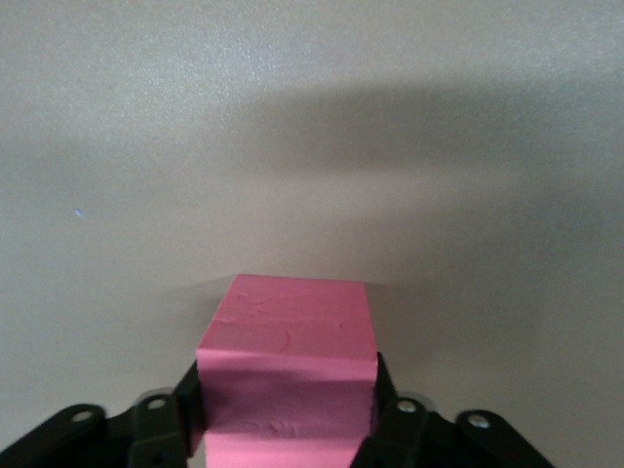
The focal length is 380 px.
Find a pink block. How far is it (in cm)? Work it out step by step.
Pixel: (287, 351)
Endpoints: (199, 371), (375, 371)
Apparent size = 375 − 199 = 176 px
True size ≈ 5.9 cm
Depth = focal length × true size ÷ apparent size = 380 × 5.9 ÷ 176 = 12.7 cm
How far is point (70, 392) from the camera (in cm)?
20.3
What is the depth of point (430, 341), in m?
0.185
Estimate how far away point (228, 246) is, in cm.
17.2
